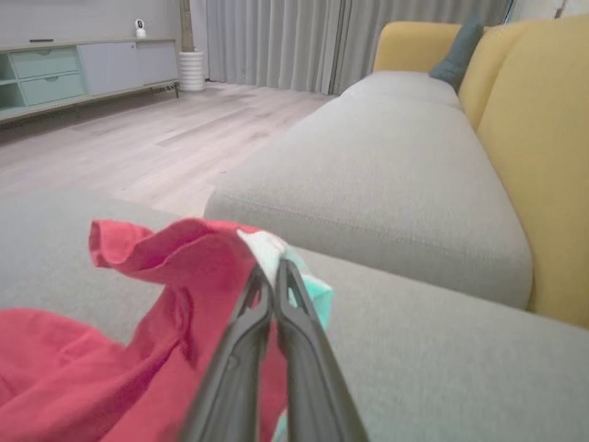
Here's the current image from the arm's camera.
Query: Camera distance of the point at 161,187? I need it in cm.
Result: ~130.1 centimetres
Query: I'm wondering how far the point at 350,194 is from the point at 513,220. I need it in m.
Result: ~0.275 metres
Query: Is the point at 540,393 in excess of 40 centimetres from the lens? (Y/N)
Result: N
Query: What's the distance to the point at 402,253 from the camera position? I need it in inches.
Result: ~18.5 inches
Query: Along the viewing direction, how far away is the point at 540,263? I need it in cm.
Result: ~48.1 centimetres
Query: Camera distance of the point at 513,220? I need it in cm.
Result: ~53.1 centimetres
